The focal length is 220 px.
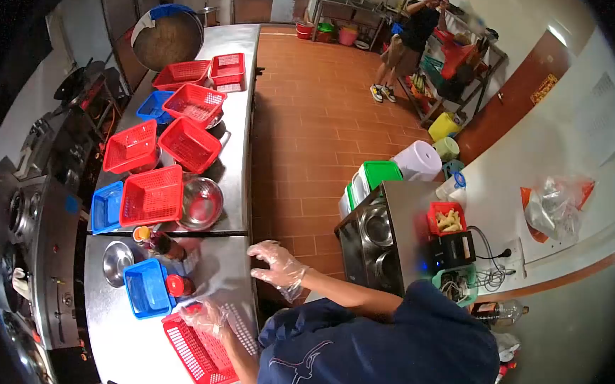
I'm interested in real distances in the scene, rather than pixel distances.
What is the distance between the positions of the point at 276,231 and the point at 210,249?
0.92 m

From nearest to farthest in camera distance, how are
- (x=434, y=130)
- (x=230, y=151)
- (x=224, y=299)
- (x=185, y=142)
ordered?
(x=224, y=299) → (x=185, y=142) → (x=230, y=151) → (x=434, y=130)

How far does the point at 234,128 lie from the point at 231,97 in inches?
10.46

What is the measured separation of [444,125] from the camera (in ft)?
7.42

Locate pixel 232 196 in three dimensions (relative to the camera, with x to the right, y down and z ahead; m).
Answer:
(-0.275, 0.014, 0.764)

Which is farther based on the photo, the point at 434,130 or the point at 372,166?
the point at 434,130

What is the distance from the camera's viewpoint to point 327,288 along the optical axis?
45.5cm

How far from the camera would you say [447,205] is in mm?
869

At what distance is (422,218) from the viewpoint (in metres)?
0.92

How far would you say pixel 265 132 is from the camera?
1.97 m

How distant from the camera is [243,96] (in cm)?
102.7

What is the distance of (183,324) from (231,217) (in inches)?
16.55

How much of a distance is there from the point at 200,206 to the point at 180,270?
0.24 m

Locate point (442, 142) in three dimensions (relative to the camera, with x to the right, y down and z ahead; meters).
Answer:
(1.663, -0.632, 2.259)

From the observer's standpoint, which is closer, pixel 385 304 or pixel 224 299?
pixel 385 304

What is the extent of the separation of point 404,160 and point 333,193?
725mm

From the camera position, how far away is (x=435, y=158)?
4.147 feet

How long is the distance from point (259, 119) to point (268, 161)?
53.3cm

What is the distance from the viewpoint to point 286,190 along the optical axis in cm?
173.6

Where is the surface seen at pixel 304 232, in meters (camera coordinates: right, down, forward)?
(-0.024, 0.303, 1.594)

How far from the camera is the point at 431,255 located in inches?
30.78

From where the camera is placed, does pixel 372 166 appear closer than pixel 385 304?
No

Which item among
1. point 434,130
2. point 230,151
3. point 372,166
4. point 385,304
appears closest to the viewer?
point 385,304
